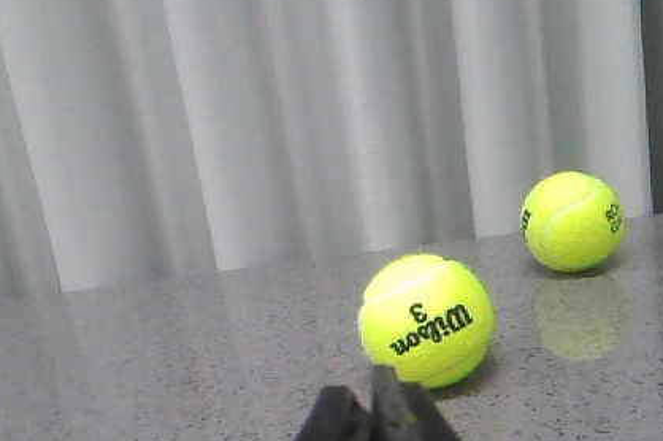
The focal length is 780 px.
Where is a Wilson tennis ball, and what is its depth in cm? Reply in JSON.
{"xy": [427, 318], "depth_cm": 36.4}
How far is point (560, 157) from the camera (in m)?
0.672
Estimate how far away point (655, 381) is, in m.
0.366
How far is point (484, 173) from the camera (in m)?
0.653
